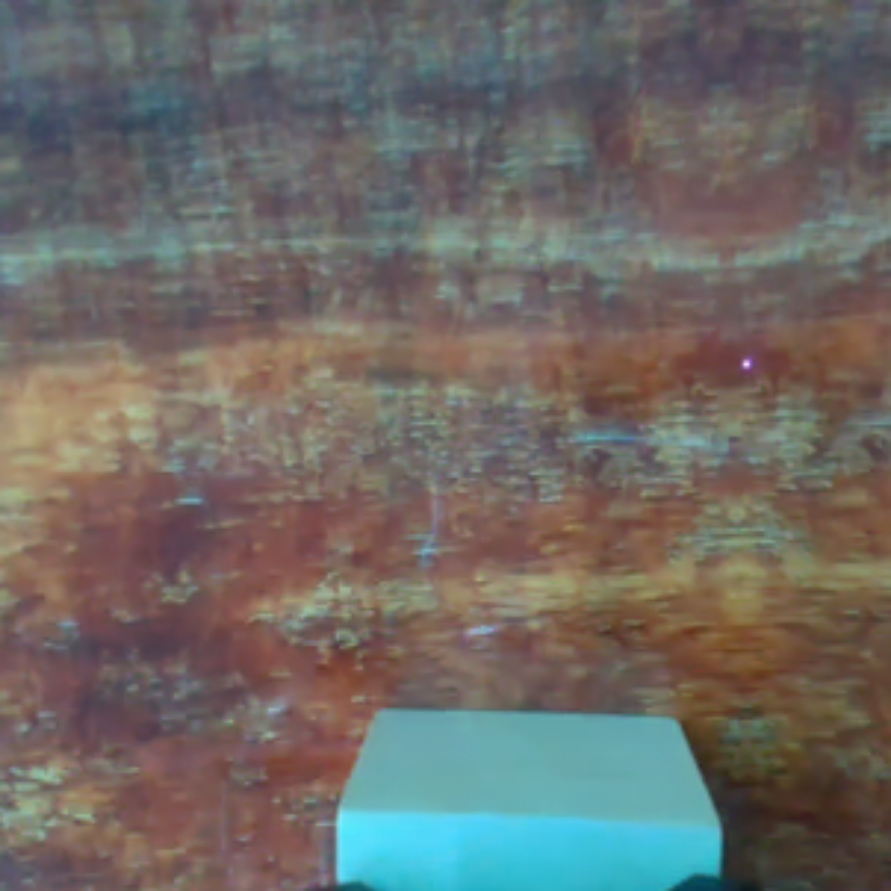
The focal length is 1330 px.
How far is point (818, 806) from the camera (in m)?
0.26
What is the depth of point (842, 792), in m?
0.26
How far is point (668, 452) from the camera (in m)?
0.25
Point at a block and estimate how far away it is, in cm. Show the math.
Pixel: (562, 839)
Opposite edges: (337, 825), (721, 834)
Apparent span = √((721 − 337)² + (834 − 825)²) = 384 px
Physical span ≈ 5.0 cm
Distance from the camera = focal length × physical span ÷ apparent span = 1330 × 5.0 ÷ 384 = 17.3 cm
